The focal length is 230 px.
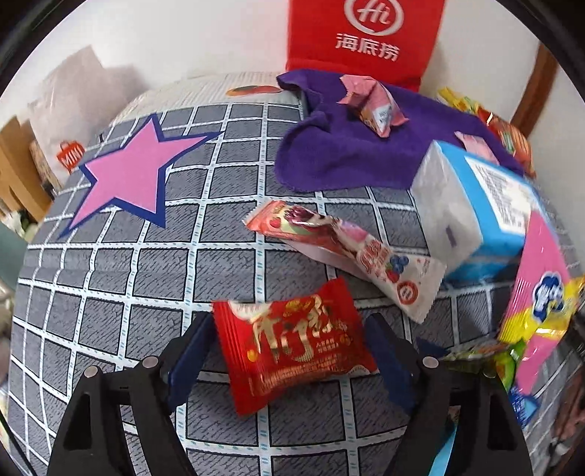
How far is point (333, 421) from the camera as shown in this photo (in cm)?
8.4

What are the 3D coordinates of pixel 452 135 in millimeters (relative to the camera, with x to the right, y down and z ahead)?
(244, -163, 263)

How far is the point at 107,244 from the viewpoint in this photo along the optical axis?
0.425 ft

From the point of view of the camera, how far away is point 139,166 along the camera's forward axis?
17.7 cm

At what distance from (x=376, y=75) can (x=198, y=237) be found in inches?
13.69

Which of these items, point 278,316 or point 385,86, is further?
point 385,86

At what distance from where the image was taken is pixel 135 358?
9.2 cm

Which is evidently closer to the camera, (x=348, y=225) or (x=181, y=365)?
(x=181, y=365)

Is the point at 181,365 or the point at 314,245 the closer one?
the point at 181,365

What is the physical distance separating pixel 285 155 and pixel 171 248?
0.330 ft

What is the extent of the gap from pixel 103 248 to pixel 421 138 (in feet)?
1.144

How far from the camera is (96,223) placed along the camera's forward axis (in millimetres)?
139

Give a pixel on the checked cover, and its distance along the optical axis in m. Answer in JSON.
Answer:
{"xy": [108, 279], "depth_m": 0.115}

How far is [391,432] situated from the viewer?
0.255 feet

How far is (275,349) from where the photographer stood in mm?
93

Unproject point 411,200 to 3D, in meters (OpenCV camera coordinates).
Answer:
(0.100, -0.033, 0.174)

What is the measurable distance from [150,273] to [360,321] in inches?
4.93

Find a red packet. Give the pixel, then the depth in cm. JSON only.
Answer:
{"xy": [294, 343], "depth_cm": 9.4}

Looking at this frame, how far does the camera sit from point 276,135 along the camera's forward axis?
0.206 meters
